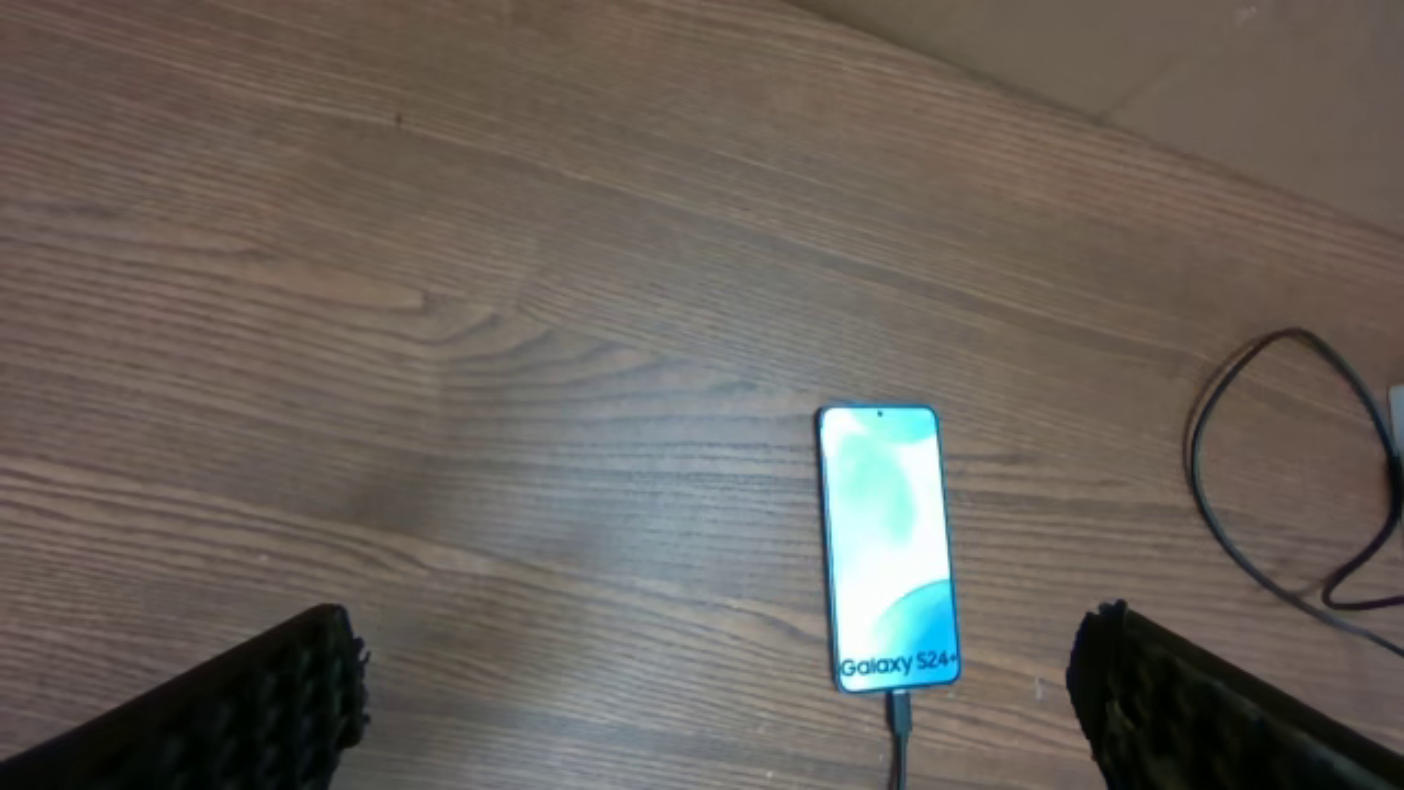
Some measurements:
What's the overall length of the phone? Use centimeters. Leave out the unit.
15.7
